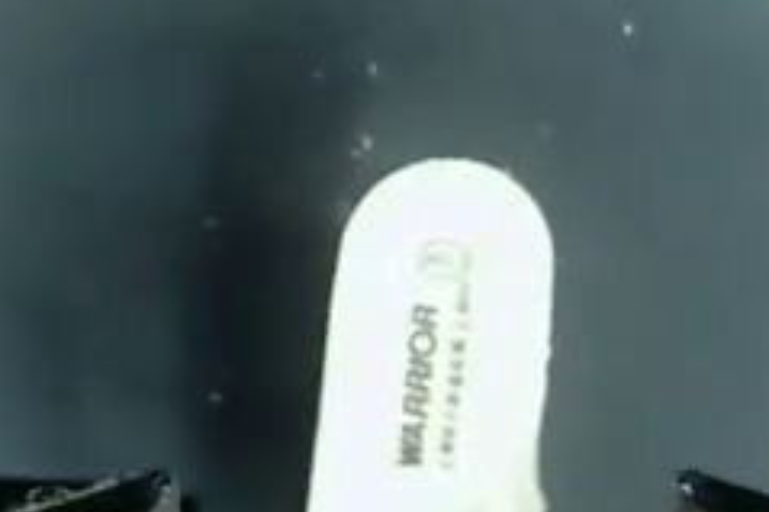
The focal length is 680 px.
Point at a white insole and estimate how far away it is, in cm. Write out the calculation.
Pixel: (442, 294)
Edges: (311, 486), (539, 489)
Size in the image = sqrt((539 - 311)^2 + (489 - 486)^2) = 228 px
True size: about 7.1 cm
Distance = focal length * true size / size in the image = 680 * 7.1 / 228 = 21.2 cm
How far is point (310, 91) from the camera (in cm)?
32.7
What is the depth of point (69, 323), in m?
0.371
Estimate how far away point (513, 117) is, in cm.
31.9
